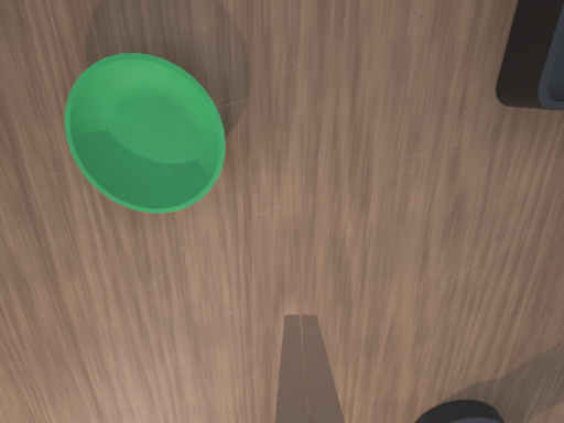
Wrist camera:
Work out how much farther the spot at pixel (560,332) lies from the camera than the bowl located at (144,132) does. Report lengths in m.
roughly 0.072 meters
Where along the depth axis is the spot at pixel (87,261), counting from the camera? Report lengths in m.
roughly 0.221 meters
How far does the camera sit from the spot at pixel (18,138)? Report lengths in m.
roughly 0.187 meters
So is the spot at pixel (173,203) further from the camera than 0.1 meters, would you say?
yes
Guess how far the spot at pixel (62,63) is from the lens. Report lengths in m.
roughly 0.173 meters
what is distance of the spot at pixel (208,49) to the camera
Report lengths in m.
roughly 0.171 meters
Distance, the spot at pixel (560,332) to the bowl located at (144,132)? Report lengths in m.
roughly 0.357 meters
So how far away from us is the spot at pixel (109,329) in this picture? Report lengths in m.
roughly 0.245 meters
